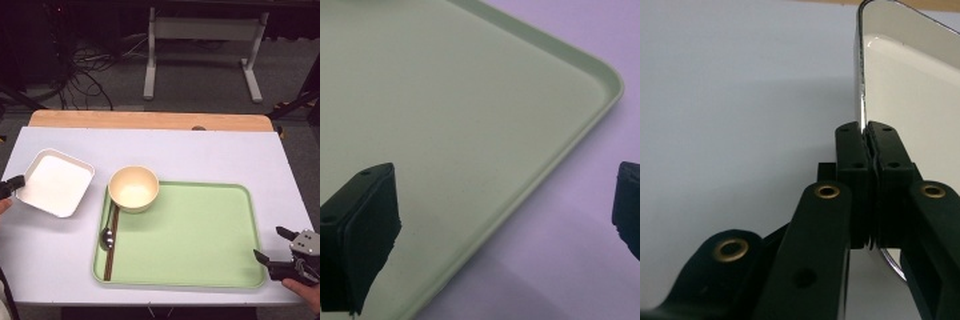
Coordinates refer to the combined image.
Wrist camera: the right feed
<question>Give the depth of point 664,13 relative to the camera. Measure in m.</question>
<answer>0.249</answer>
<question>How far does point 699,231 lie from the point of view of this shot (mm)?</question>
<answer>149</answer>
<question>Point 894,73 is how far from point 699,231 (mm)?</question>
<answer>163</answer>
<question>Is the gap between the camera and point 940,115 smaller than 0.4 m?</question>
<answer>yep</answer>
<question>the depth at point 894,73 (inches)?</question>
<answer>8.1</answer>
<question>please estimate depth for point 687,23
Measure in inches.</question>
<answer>9.7</answer>
